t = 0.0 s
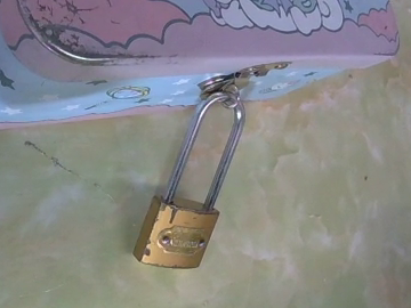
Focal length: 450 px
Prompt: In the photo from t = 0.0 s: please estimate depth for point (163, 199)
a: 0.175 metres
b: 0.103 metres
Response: a

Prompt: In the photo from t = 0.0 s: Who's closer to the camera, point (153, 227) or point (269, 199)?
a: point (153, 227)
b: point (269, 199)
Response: a

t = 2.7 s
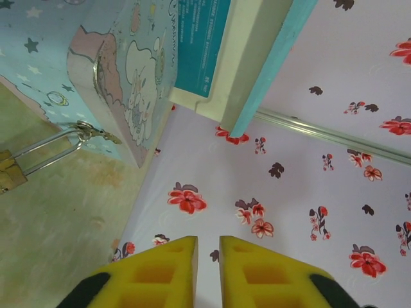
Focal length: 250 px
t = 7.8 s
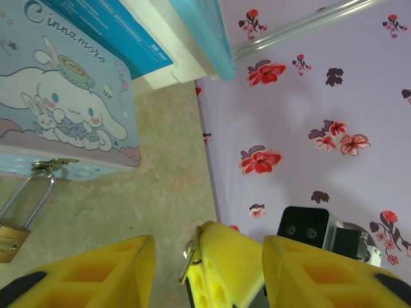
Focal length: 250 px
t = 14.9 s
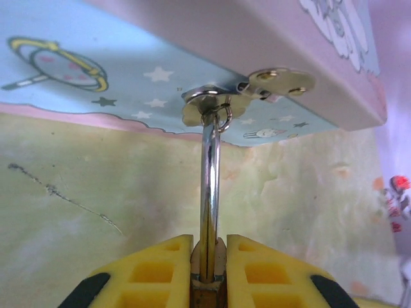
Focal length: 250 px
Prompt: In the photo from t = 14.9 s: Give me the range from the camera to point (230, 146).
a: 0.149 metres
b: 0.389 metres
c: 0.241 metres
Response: a

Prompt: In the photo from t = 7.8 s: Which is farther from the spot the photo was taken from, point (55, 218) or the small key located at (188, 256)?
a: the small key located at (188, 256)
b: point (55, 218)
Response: b

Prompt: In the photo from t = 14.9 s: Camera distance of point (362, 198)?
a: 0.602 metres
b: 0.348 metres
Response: b

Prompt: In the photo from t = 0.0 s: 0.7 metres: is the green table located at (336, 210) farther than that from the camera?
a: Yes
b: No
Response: b

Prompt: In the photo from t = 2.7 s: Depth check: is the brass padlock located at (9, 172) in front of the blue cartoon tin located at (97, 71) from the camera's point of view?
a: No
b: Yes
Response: a

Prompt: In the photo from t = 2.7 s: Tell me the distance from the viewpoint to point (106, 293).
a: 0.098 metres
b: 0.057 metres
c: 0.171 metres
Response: b

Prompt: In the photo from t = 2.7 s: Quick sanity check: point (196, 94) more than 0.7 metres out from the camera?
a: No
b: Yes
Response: a

